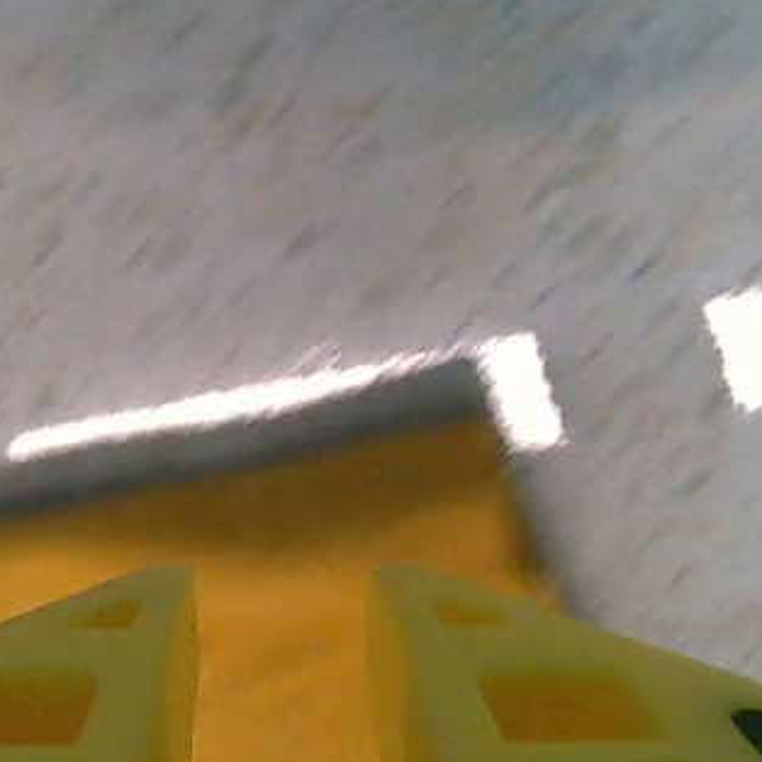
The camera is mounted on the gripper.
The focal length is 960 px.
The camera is 4.7 in above the floor.
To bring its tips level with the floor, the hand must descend 2.0 in.
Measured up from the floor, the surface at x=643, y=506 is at 0.0 in.
